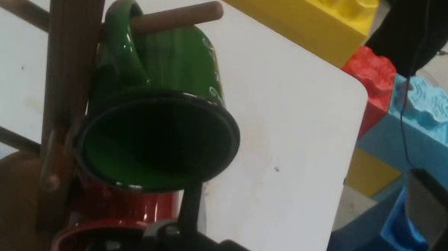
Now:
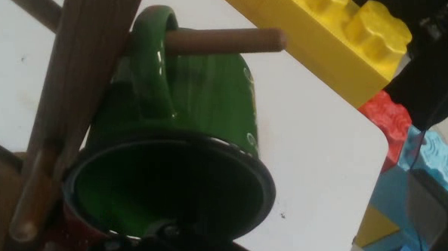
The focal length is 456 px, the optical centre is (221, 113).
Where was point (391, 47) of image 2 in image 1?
[363, 3]
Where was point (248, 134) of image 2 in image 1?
[210, 87]
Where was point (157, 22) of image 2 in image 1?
[122, 12]
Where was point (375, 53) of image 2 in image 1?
[349, 12]
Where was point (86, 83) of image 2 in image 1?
[78, 68]
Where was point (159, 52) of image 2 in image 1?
[127, 34]
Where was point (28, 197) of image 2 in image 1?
[50, 160]
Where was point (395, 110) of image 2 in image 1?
[379, 62]
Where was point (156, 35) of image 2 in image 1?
[123, 22]
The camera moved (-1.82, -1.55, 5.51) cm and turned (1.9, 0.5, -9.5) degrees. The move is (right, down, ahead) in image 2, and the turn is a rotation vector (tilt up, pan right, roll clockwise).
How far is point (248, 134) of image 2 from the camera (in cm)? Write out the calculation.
Match in image 1: (210, 87)
Lens distortion: small
Without the rotation = (210, 87) rotated by (-1.9, -0.5, 9.5) degrees = (209, 100)
Parallax in x = 209 - 248 = -39 px
Pixels from centre = 209 - 221 = -12 px
Depth = (focal length × move right - pixels from centre × move ahead) / parallax = (456 × (-1.82) - (-12) × 5.51) / (-39) = (-829.92 - (-66.12)) / (-39) = -763.8 / (-39) = 19.6 cm
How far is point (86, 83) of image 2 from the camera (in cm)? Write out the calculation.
Match in image 1: (78, 68)
Lens distortion: small
Without the rotation = (78, 68) rotated by (-1.9, -0.5, 9.5) degrees = (82, 60)
Parallax in y = 60 - 83 = -23 px
Pixels from centre = 60 - 113 = -53 px
Depth = (focal length × move down - pixels from centre × move ahead) / parallax = (456 × (-1.55) - (-53) × 5.51) / (-23) = (-706.8 - (-292.03)) / (-23) = -414.77 / (-23) = 18.0 cm
